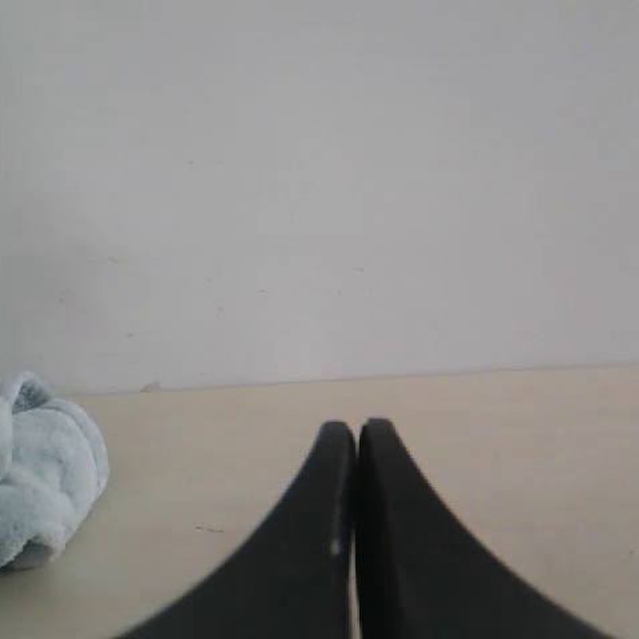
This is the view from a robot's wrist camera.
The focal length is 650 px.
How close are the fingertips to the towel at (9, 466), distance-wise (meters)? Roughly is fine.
0.39 m

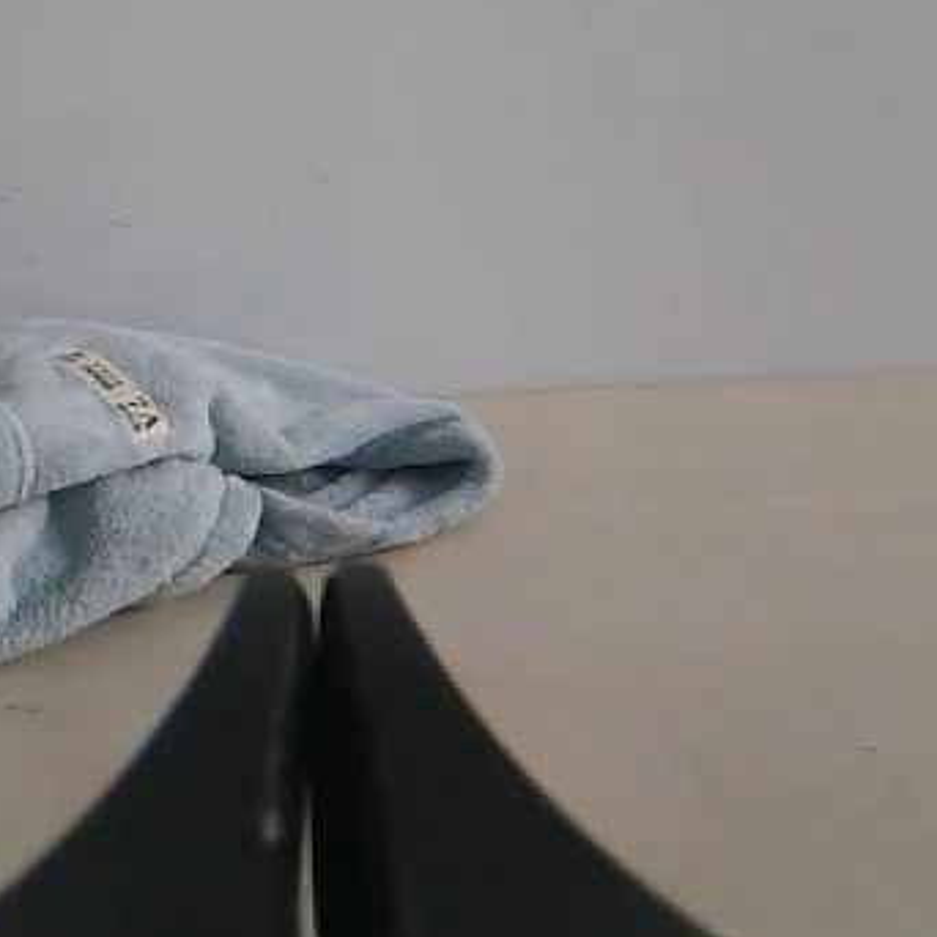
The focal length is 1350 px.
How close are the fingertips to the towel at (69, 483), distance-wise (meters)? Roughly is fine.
0.37 m

